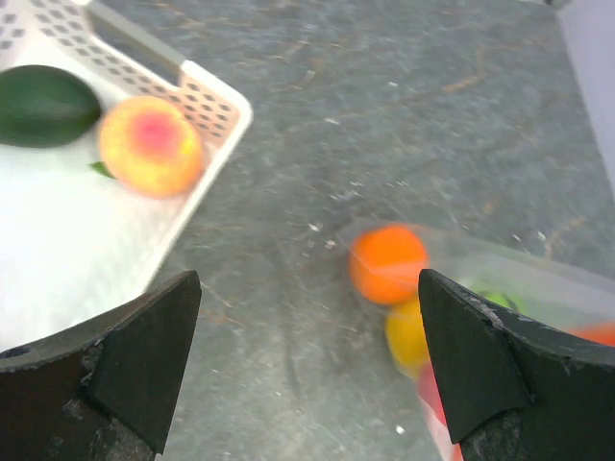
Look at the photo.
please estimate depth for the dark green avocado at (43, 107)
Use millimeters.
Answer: 276 mm.
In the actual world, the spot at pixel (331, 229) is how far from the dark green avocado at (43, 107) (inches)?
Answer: 10.5 in.
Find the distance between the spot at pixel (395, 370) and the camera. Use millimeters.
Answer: 391 mm.
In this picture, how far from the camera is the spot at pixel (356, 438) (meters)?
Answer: 0.362 m.
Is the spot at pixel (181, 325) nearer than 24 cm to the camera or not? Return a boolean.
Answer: True
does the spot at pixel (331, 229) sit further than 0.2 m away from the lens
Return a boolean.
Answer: True
